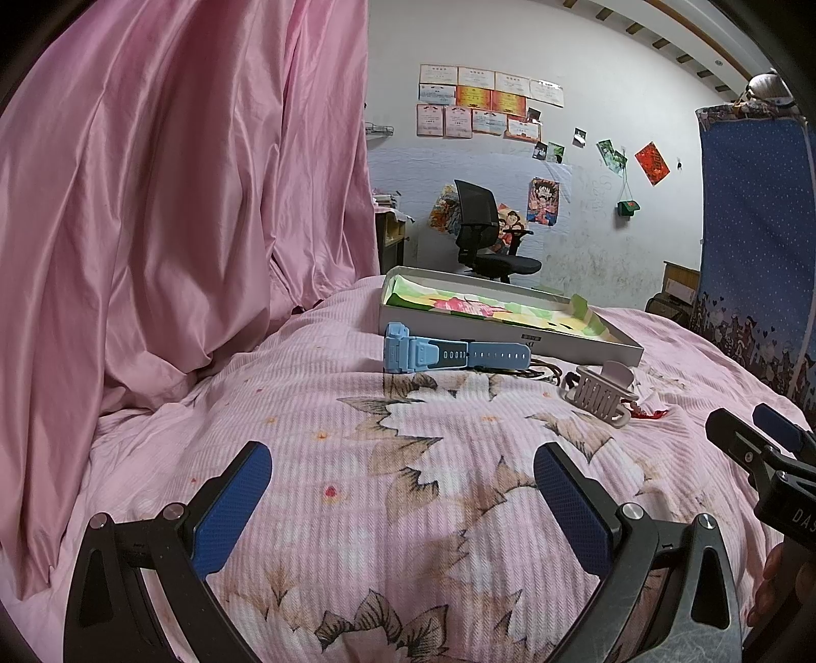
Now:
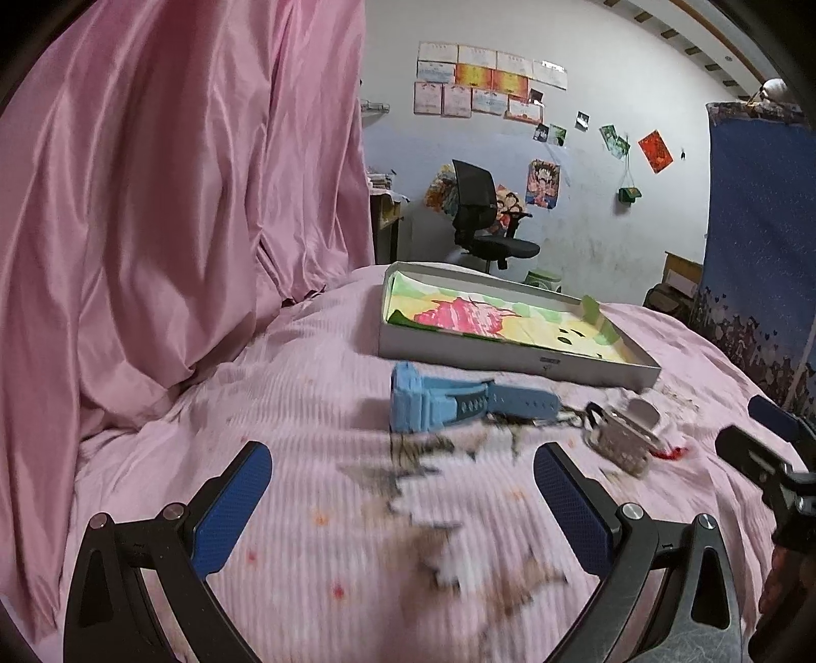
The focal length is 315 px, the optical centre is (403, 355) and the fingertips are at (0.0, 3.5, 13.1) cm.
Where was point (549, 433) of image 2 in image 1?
[524, 383]
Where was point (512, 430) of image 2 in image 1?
[489, 375]
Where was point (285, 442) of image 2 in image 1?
[294, 387]
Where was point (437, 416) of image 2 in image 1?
[422, 359]
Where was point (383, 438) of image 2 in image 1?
[377, 376]
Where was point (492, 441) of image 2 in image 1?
[470, 382]
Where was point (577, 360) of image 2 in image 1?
[558, 337]
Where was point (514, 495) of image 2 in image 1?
[488, 418]
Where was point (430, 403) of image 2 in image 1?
[416, 347]
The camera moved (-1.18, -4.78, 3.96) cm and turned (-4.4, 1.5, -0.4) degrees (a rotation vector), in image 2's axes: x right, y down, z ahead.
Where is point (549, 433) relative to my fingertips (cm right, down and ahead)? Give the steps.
Match in image 1: (524, 383)
Lens distortion: too large to triangulate
Depth by eye ≈ 18.5 cm
Right of the camera ≈ 9.5 cm
Down from the camera ≈ 5.1 cm
From the fingertips = (right, down, depth) - fingertips = (9.5, 5.1, 18.5) - (0.0, 3.5, 13.1) = (9.5, 1.6, 5.4) cm
Between the fingers? no
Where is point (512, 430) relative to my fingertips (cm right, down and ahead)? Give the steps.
Match in image 1: (489, 375)
Lens distortion: small
Corrected for the turn = (489, 375) rotated by (4.4, -1.5, 0.4) degrees = (480, 351)
Shift in y = 351 - 430 = -79 px
Pixels from centre = 351 - 355 = -4 px
Depth = (focal length × move down - pixels from centre × move ahead) / shift = (315 × (-4.78) - (-4) × 3.96) / (-79) = (-1505.7 - (-15.84)) / (-79) = -1489.86 / (-79) = 18.9 cm
Right of the camera ≈ 7.0 cm
Down from the camera ≈ 4.8 cm
From the fingertips = (right, down, depth) - fingertips = (7.0, 4.8, 18.9) - (0.0, 3.5, 13.1) = (7.0, 1.3, 5.8) cm
Between the fingers? no
